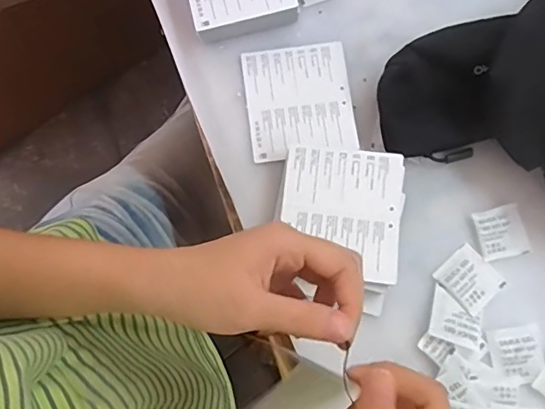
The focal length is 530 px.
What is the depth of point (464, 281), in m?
0.405
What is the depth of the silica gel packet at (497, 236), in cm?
42.0
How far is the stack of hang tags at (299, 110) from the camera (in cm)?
45.5
